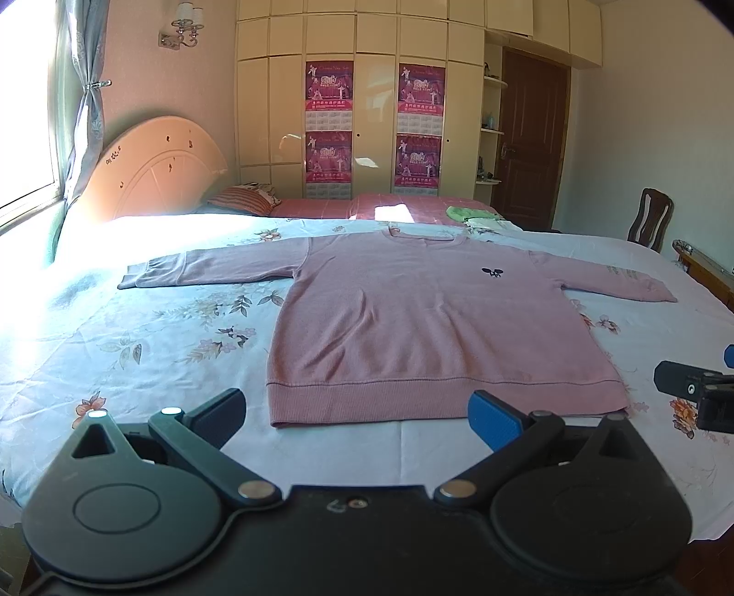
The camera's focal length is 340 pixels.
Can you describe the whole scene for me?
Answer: A pink long-sleeved sweater is spread out on a white floral sheet, with dark gripper parts in the foreground. Behind it are a rounded headboard, cream cabinets with pink posters on them, and a dark brown door. Bright light comes in through a window on the left.
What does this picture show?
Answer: It shows a bedroom with a pink sweater laid out on a floral sheet in front of a dark two-fingered gripper.
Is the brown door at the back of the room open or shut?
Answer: Shut
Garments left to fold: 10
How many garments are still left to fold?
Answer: 10 garments
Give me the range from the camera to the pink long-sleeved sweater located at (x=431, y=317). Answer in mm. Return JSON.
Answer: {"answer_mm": 496}
